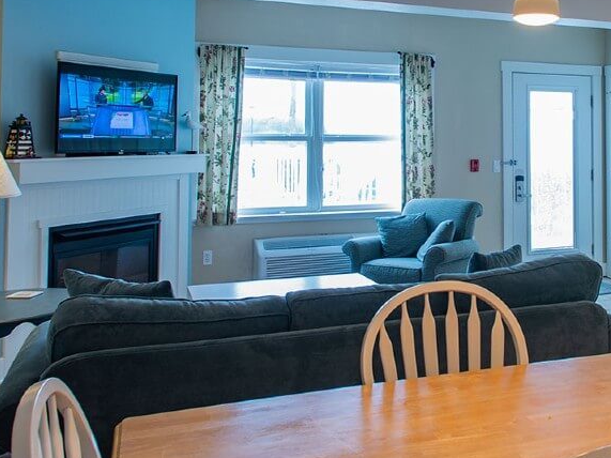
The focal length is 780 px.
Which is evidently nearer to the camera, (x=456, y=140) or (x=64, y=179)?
(x=64, y=179)

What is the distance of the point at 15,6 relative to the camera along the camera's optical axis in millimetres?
4492

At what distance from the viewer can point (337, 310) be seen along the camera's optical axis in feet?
8.08

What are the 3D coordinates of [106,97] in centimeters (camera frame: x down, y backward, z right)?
(-76, -491, -110)

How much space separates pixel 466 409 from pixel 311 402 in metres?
0.33

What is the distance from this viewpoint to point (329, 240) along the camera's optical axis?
6.45m

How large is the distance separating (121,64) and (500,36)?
10.9ft

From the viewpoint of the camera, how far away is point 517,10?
1678 mm

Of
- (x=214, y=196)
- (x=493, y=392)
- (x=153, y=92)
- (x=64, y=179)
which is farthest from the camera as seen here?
(x=214, y=196)

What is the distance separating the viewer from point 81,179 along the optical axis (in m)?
4.62

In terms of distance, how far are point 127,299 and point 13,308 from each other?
1.10m

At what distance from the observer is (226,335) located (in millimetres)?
2412

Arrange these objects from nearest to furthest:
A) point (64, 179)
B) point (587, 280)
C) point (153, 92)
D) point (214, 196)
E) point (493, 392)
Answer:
point (493, 392)
point (587, 280)
point (64, 179)
point (153, 92)
point (214, 196)

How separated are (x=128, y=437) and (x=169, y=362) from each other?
30.3 inches

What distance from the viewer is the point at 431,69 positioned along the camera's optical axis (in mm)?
6628

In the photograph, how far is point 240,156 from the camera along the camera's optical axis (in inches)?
253

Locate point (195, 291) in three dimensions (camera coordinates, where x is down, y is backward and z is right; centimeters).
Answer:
(39, -516, -65)

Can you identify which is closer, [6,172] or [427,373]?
[427,373]

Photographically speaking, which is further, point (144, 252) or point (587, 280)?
point (144, 252)

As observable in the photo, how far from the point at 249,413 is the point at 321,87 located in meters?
5.18

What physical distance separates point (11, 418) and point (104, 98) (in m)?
2.74

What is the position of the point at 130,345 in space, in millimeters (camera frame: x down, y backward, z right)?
(328, -2355, -472)

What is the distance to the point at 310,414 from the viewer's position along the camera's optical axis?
161 centimetres
